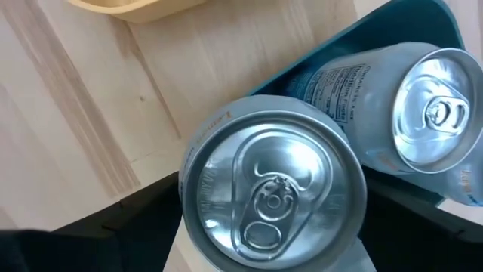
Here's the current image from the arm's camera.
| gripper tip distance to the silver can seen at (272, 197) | 30 mm. |
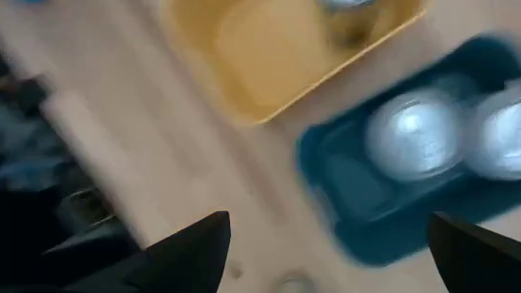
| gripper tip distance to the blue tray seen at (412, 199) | 255 mm. |
